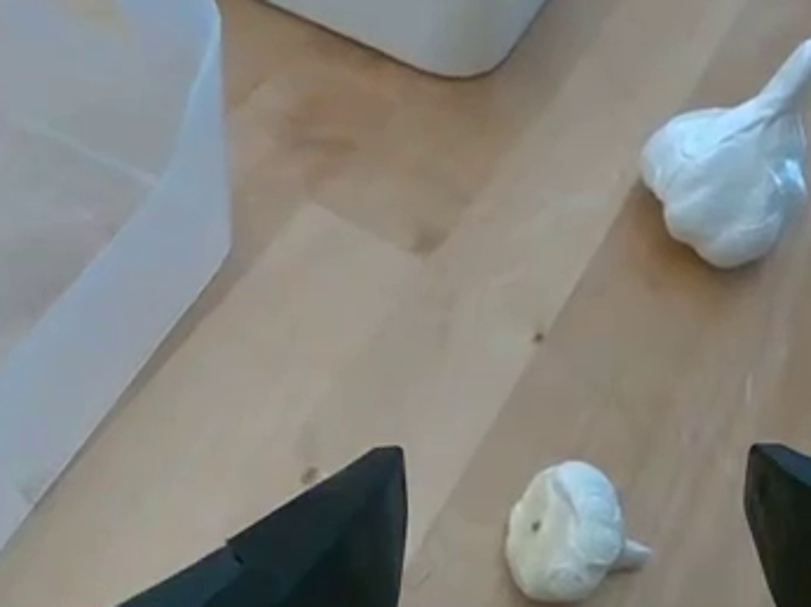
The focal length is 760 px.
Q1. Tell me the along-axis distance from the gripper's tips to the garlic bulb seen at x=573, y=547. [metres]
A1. Still 0.07 metres.

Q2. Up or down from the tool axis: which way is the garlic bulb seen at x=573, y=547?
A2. Move the gripper down.

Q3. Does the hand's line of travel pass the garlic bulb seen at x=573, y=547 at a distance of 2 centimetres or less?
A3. no

